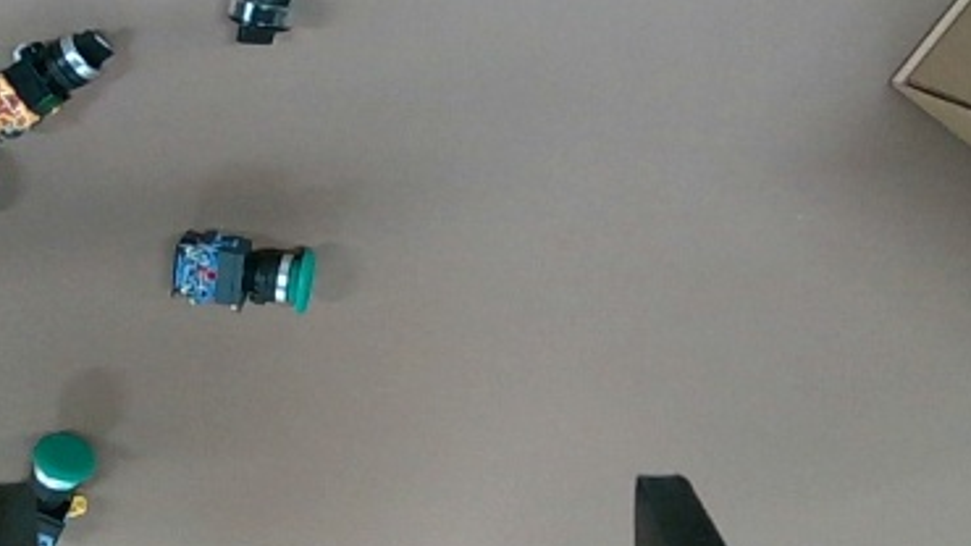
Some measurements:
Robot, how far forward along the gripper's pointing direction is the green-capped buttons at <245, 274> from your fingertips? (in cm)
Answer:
41.2 cm.
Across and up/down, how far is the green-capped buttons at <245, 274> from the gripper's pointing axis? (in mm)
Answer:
The gripper should go 77 mm to the left and 73 mm down.
